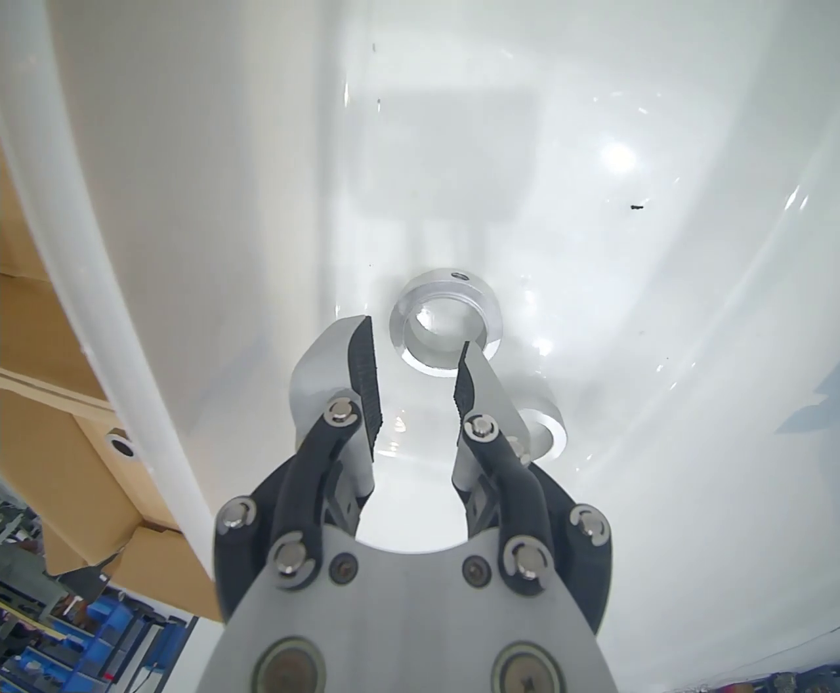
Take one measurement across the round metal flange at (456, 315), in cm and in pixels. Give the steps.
Real span ~ 4.9 cm
Edge pixels: (394, 346), (495, 297)
Span in the image = sqrt((495 - 394)**2 + (346 - 297)**2) = 112 px
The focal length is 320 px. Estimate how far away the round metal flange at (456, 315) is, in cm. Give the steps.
Distance = focal length * real span / span in the image = 320 * 4.9 / 112 = 14.0 cm
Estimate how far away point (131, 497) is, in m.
0.323
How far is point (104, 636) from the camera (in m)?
3.433
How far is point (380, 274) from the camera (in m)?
0.142
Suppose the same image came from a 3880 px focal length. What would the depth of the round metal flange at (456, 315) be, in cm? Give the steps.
Distance = focal length * real span / span in the image = 3880 * 4.9 / 112 = 169.8 cm
